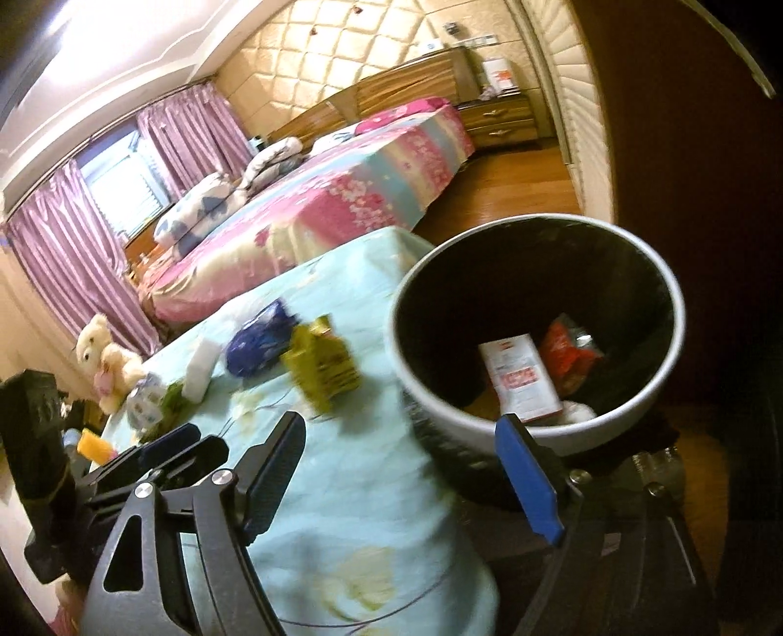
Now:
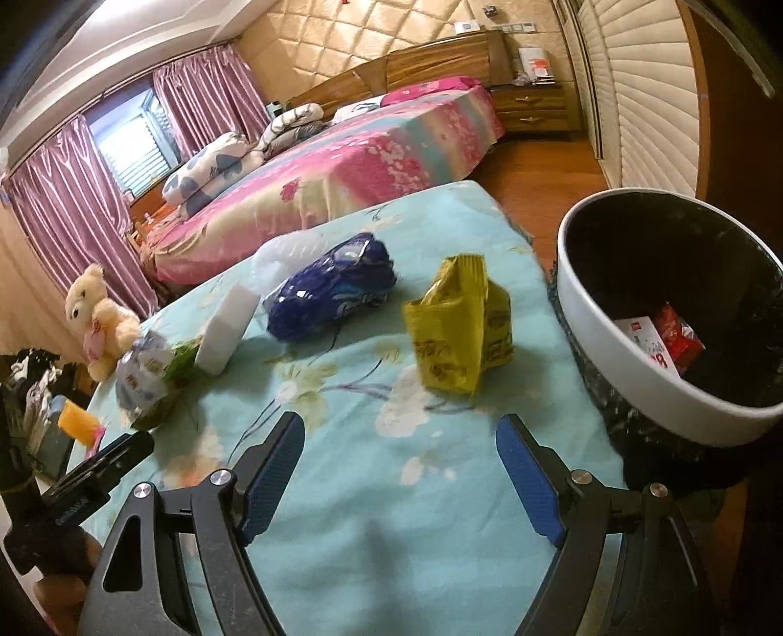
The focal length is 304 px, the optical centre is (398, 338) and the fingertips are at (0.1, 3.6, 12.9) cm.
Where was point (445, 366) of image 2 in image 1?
[309, 391]
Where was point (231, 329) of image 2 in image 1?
[203, 370]
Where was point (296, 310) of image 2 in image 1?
[240, 357]
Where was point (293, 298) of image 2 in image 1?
[237, 349]
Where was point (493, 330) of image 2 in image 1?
[334, 367]
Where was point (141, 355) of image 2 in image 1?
[144, 390]
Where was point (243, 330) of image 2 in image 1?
[212, 371]
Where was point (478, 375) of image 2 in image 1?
[328, 397]
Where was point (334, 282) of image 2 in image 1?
[259, 337]
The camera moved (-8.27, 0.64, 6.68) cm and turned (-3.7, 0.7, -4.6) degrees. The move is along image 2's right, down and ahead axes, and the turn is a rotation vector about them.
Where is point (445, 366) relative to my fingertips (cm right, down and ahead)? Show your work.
Match in image 1: (309, 391)
Lens distortion: small
With the camera's turn undone = (309, 391) rotated by (3.7, -0.7, 4.6) degrees = (303, 364)
Disparity in x = 303 - 445 = -142 px
Pixels from centre = 303 - 398 = -95 px
Depth = (focal length * move right - pixels from centre * move ahead) / disparity = (304 * (-8.27) - (-95) * 6.68) / (-142) = (-2514.08 - (-634.6)) / (-142) = -1879.48 / (-142) = 13.2 cm
Right of the camera = (x - centre x) * depth / focal length = (445 - 398) * 13.2 / 304 = 2.0 cm
Down from the camera = (y - centre y) * depth / focal length = (366 - 338) * 13.2 / 304 = 1.2 cm
From the fingertips = (right, down, depth) - fingertips = (2.0, 1.2, 13.2) - (0.1, 3.6, 12.9) = (1.9, -2.4, 0.3) cm
Is that point where the fingertips would close? no
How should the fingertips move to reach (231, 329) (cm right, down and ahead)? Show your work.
Match in image 1: (203, 370)
Lens distortion: too large to triangulate
Depth ~ 19.0 cm
Right of the camera ~ -11.7 cm
Down from the camera ~ -0.6 cm
From the fingertips = (right, down, depth) - fingertips = (-11.7, -0.6, 19.0) - (0.1, 3.6, 12.9) = (-11.8, -4.2, 6.1) cm
Is that point where the fingertips would close? no
